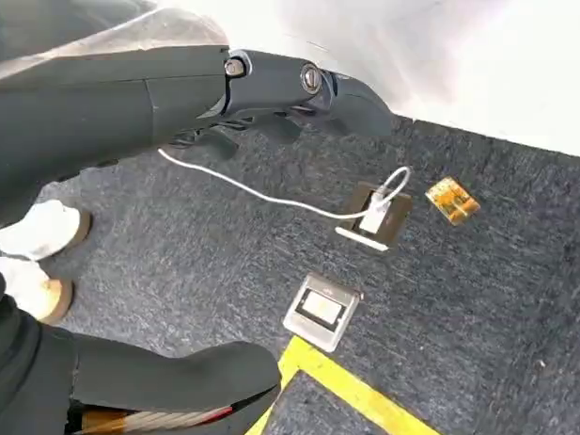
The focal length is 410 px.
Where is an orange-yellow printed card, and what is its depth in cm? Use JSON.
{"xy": [447, 195], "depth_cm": 59.7}
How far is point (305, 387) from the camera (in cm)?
58.8
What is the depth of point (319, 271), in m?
0.646
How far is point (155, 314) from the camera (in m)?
0.765
